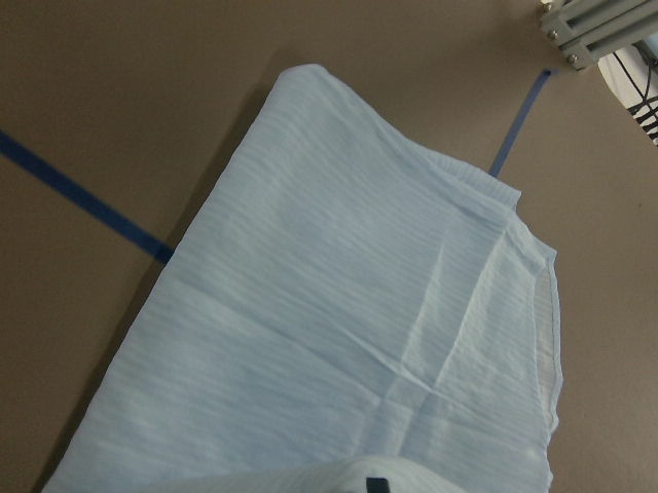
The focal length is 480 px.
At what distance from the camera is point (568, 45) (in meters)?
0.462

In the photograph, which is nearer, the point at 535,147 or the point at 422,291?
the point at 422,291

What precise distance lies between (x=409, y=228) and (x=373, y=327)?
8.4 centimetres

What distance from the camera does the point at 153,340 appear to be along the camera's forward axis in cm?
28.5

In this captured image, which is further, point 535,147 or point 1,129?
point 535,147

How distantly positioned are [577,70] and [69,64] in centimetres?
45.3

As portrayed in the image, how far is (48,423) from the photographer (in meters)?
0.260

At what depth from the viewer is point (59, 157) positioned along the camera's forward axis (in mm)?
275

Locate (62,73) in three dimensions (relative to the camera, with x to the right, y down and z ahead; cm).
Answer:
(-15.7, -10.3, 27.9)

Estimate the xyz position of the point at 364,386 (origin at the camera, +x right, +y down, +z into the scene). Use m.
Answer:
(0.025, 0.099, 0.345)

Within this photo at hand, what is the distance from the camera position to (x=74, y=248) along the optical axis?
274mm

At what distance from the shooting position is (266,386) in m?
0.315

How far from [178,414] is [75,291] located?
0.094 metres

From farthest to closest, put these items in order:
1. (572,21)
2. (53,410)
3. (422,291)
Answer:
(572,21)
(422,291)
(53,410)

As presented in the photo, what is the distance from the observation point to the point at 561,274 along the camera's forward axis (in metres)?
0.454

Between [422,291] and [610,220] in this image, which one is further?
[610,220]

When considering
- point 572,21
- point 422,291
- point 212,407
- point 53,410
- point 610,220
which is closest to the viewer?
point 53,410

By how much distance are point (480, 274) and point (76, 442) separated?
0.316m

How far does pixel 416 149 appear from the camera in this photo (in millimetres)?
385

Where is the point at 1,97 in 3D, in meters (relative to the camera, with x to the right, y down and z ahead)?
(-0.183, -0.085, 0.265)

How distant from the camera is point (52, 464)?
0.852 feet

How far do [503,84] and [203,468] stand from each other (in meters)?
0.400

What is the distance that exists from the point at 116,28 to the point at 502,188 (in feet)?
1.053
